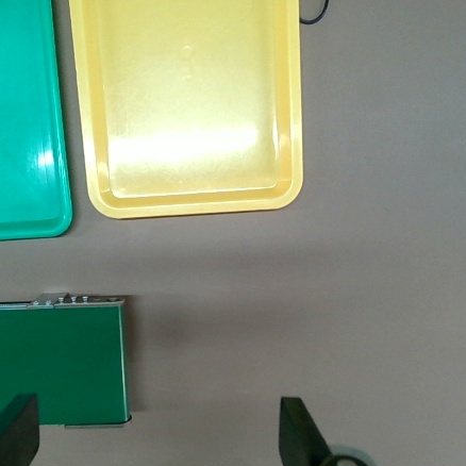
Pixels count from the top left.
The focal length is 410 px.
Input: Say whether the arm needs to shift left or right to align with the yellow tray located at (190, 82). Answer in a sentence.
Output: Relative to the gripper, the yellow tray is on the right.
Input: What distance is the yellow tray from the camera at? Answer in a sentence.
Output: The distance from the camera to the yellow tray is 20.2 inches.
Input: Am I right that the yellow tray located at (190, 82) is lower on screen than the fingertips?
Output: No.
